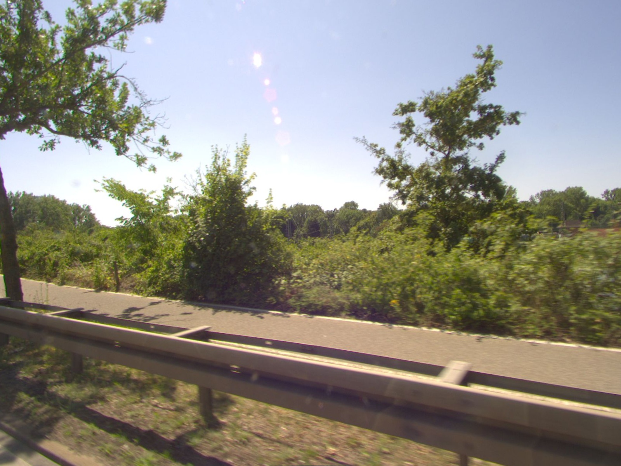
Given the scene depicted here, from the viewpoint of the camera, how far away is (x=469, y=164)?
469 inches

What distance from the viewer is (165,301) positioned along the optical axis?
842 cm

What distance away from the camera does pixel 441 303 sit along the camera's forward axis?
6003mm

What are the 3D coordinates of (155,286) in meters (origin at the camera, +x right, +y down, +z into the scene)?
(-3.78, 1.24, 9.27)

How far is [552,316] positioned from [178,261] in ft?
23.6

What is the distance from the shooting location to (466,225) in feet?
43.5

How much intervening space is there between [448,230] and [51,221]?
34.8 metres

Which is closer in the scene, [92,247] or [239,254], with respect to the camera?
[239,254]

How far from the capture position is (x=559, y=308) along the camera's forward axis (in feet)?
16.9

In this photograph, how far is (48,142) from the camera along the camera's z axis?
26.7 ft

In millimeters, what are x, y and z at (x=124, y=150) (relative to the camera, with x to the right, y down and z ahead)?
(-4565, -1951, 9415)

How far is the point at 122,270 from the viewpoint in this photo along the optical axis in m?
12.5

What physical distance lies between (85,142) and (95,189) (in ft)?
13.3

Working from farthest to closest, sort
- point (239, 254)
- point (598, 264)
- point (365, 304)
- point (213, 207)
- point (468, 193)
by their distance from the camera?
1. point (468, 193)
2. point (213, 207)
3. point (239, 254)
4. point (365, 304)
5. point (598, 264)

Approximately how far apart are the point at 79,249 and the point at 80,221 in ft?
4.85

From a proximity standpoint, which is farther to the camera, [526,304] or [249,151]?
[249,151]

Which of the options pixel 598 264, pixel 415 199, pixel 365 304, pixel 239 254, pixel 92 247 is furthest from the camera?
pixel 92 247

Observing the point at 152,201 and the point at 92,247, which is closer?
the point at 152,201

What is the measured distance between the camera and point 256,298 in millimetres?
7571

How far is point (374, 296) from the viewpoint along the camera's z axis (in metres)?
6.03

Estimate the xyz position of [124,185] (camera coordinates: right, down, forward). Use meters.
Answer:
(-6.24, -1.53, 12.83)

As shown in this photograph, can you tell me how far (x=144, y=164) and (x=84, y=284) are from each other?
4.08m

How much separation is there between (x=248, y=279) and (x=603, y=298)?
637 centimetres
